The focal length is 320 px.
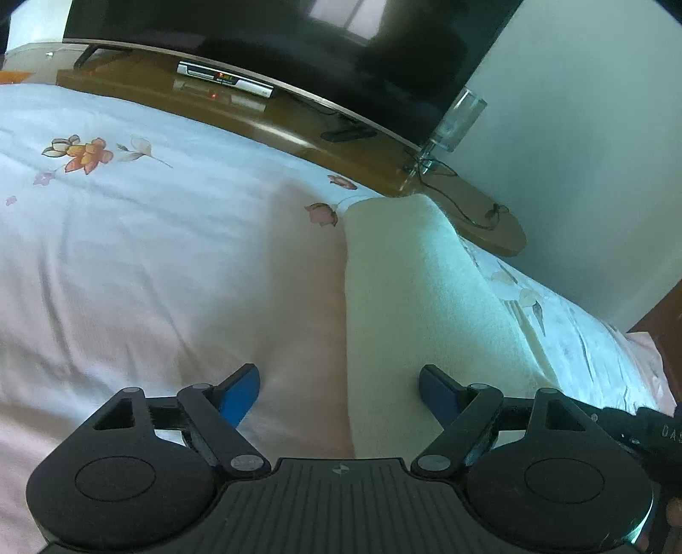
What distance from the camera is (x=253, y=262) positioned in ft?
0.613

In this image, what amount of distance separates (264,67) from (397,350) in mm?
727

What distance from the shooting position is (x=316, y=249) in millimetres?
225

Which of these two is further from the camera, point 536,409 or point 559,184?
point 559,184

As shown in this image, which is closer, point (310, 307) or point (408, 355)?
point (408, 355)

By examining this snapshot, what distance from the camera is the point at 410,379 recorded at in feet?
0.491

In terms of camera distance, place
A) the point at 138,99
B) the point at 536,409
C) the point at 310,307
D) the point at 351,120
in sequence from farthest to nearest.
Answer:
the point at 351,120, the point at 138,99, the point at 310,307, the point at 536,409

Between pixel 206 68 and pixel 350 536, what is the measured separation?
2.821 feet

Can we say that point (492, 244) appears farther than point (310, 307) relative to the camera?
Yes

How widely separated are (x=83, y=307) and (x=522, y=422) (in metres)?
0.185

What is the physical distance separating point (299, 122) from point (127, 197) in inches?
23.00

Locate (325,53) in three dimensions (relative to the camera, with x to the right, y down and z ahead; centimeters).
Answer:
(-3.5, -53.6, 55.9)

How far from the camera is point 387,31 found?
50.9 cm

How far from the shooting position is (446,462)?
6.2 cm

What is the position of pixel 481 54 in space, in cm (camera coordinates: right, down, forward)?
(31.6, -54.4, 51.4)

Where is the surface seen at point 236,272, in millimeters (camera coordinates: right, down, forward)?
(-59, -13, 175)

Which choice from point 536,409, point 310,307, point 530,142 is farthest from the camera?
point 530,142

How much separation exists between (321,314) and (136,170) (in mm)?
175

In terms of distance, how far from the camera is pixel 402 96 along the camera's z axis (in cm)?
62.2

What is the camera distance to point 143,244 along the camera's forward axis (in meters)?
0.152

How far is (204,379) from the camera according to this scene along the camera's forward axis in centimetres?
12.7

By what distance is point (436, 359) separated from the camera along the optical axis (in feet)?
0.517

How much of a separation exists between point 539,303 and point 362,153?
0.495 meters
